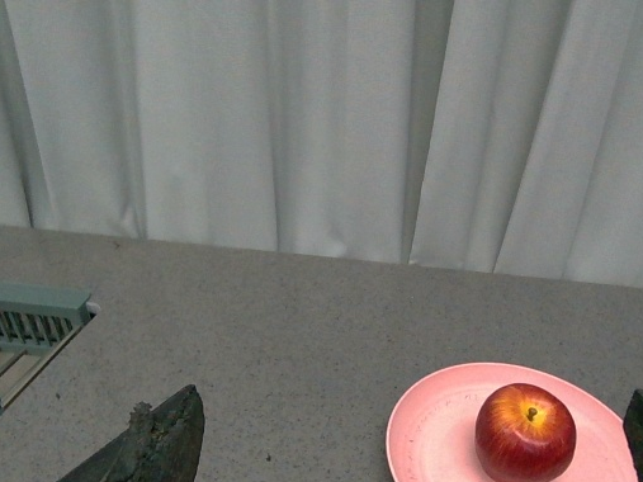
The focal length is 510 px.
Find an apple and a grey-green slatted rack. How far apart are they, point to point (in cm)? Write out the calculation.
Apple: at (525, 425), depth ~ 38.7 cm
Grey-green slatted rack: at (15, 326), depth ~ 65.5 cm
Offset in the image plane ~ 58.2 cm
Depth offset = 65.5 - 38.7 = 26.8 cm
Straight-line distance = sqrt(offset in the image plane**2 + depth offset**2) = sqrt(58.2**2 + 26.8**2) = 64.1 cm
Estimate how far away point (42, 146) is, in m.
0.708
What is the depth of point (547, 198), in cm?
66.8
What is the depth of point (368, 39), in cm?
59.7
